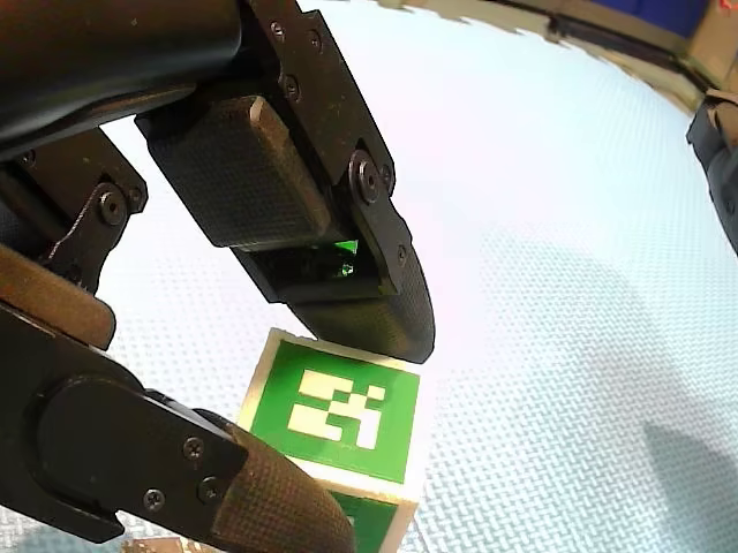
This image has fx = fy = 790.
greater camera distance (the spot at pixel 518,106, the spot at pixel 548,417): spot at pixel 518,106
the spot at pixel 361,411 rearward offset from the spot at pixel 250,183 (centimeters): 2
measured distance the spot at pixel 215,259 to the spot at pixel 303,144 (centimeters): 18
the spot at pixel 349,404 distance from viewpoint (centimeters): 14
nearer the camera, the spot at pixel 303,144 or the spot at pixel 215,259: spot at pixel 303,144
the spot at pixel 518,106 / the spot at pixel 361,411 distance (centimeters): 42
